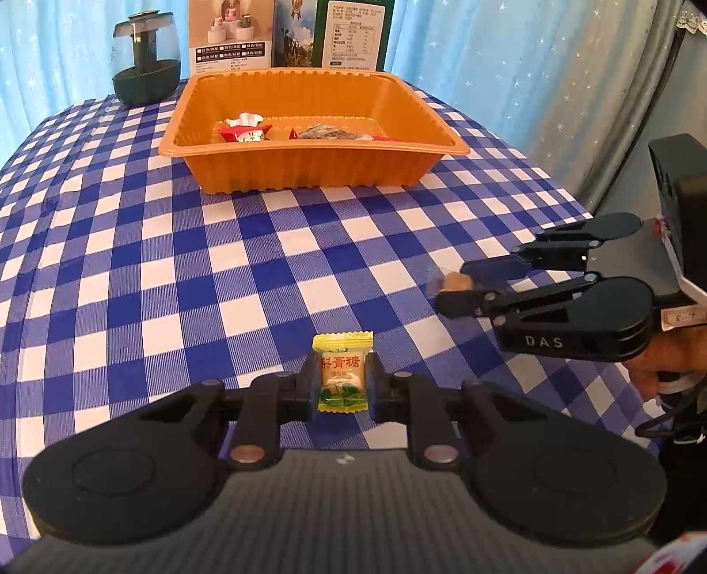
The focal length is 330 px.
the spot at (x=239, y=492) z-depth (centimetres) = 4.8
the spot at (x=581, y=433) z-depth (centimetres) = 5.5
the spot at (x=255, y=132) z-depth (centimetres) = 27.4
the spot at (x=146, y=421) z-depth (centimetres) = 6.6
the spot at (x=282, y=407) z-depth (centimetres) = 8.7
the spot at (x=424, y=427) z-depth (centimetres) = 7.0
